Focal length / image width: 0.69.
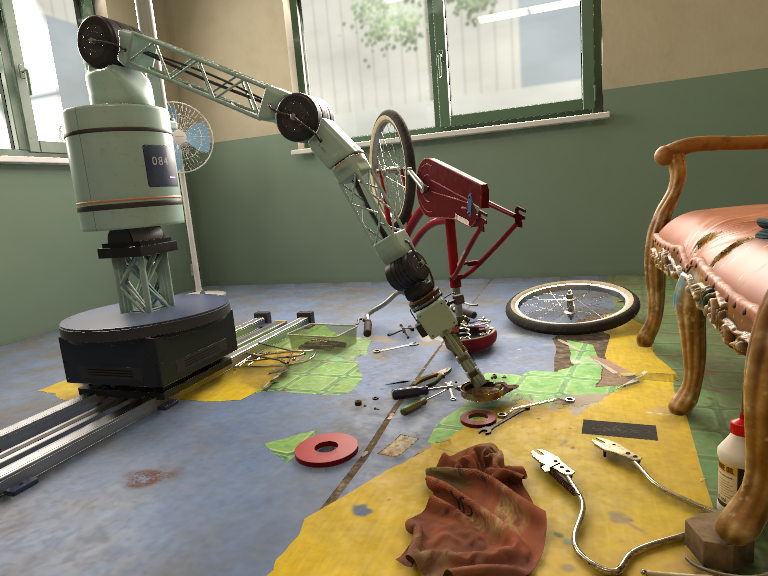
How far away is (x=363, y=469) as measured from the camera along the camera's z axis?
1.11 metres

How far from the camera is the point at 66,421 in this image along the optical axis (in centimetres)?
144.3

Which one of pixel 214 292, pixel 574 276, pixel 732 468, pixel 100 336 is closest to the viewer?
pixel 732 468

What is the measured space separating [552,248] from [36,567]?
9.127 ft

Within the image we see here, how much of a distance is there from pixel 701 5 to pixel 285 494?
2975mm

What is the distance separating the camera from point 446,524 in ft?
2.96

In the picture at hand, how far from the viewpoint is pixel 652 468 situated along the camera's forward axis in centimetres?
102.2

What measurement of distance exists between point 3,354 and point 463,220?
6.984ft

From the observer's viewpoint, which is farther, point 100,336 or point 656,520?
point 100,336

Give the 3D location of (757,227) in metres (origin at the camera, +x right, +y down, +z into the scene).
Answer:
(0.731, -0.118, 1.052)

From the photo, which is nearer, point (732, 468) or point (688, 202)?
point (732, 468)

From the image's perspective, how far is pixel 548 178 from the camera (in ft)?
9.94

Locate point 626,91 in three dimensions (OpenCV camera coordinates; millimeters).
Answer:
(1273, -1032, 2821)

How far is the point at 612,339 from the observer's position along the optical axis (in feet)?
6.04

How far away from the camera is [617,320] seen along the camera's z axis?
1.90m

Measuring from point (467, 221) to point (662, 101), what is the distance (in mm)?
1859

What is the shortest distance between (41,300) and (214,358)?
5.232 feet

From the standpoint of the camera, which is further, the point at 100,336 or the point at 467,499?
the point at 100,336

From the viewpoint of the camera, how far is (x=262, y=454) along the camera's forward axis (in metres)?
1.22

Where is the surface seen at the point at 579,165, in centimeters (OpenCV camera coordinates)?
(107.9, -67.6, 296.4)

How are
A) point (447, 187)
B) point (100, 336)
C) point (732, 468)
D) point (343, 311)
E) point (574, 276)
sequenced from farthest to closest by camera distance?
point (574, 276) > point (343, 311) > point (447, 187) > point (100, 336) > point (732, 468)

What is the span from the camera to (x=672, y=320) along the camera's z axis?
2.02m

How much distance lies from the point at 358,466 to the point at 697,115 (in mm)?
2624
